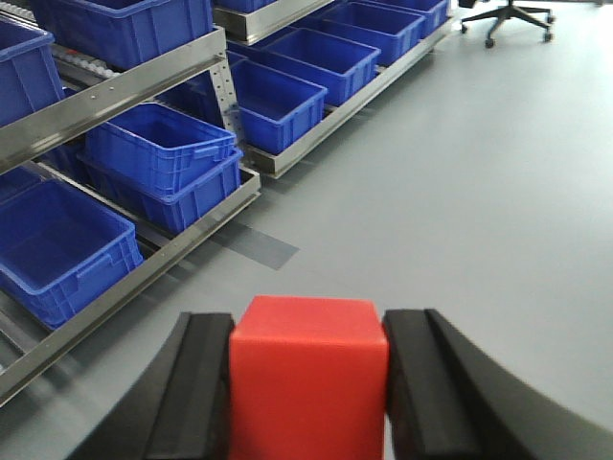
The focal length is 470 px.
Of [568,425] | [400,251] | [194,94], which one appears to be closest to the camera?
[568,425]

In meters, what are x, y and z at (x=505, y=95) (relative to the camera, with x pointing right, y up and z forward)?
(1.004, 0.601, 2.407)

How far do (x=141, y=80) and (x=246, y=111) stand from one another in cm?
56.8

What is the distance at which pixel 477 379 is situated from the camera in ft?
0.269

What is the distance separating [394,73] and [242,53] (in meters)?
0.764

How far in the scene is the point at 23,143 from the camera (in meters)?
1.070

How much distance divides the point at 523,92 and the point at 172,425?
2.651 m

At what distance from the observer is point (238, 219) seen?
189.2 cm

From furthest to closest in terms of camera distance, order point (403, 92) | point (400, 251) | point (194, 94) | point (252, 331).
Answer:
1. point (403, 92)
2. point (194, 94)
3. point (400, 251)
4. point (252, 331)

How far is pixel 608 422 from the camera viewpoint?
1.055 metres

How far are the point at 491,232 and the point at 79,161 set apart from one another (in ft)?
4.692

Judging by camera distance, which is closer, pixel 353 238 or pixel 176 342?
pixel 176 342

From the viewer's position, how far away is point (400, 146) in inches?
85.15

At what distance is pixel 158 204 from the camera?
146.7cm

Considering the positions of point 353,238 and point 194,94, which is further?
point 194,94

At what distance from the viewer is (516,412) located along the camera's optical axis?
0.073 meters

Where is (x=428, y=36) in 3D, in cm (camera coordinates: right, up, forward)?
(67.9, 98.5, 264.2)

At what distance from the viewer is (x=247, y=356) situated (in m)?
0.096

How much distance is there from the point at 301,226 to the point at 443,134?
86.5cm

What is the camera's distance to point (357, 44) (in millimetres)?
2235

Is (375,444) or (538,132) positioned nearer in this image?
(375,444)

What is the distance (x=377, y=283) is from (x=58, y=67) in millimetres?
1118

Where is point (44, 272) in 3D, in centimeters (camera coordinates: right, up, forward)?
(-77.3, -17.3, 141.1)
